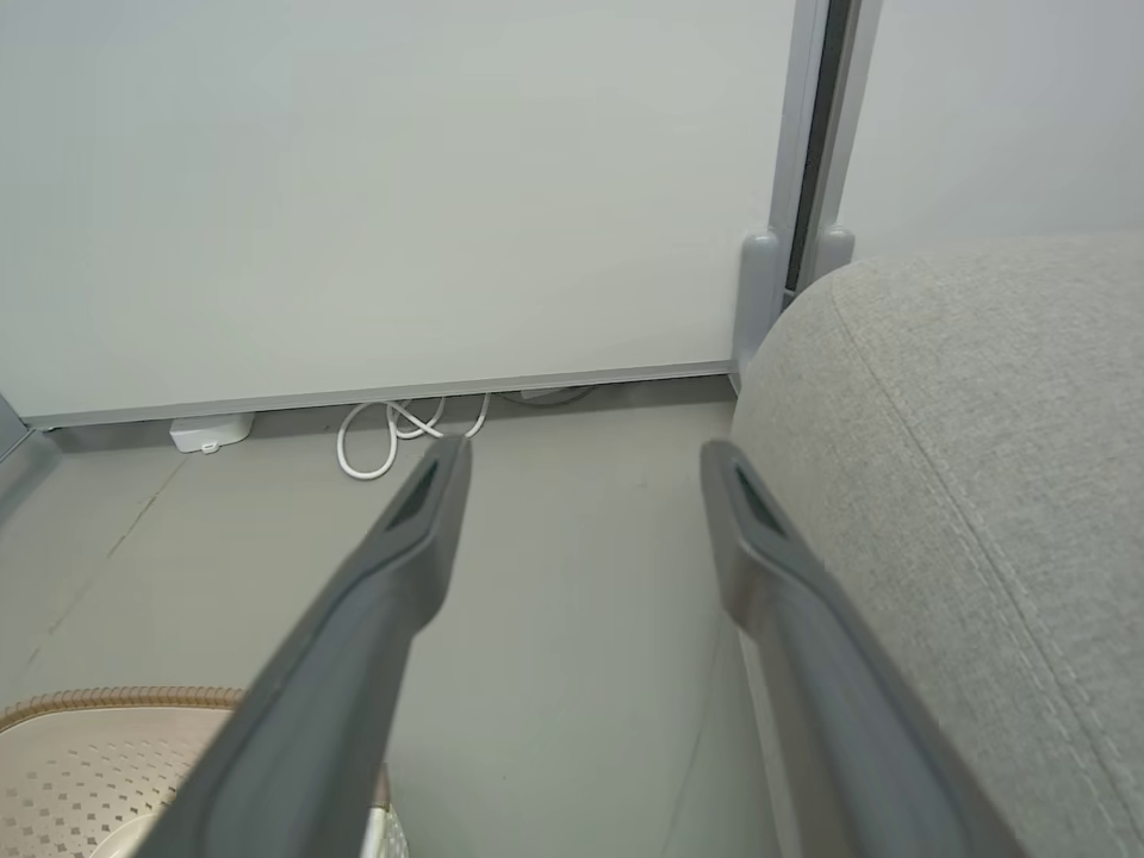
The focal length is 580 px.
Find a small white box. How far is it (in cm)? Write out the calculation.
Position in the image: (200, 433)
Edges: (172, 437), (249, 431)
Span in pixels = √((249 - 172)² + (437 - 431)²) = 77 px
Physical span ≈ 9.7 cm
Depth = focal length · physical span / span in pixels = 580 · 9.7 / 77 = 73.1 cm
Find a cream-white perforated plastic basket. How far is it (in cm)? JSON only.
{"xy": [53, 784], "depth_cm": 36.8}
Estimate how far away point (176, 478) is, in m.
0.735
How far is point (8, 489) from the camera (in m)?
0.736
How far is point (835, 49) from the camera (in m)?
0.514
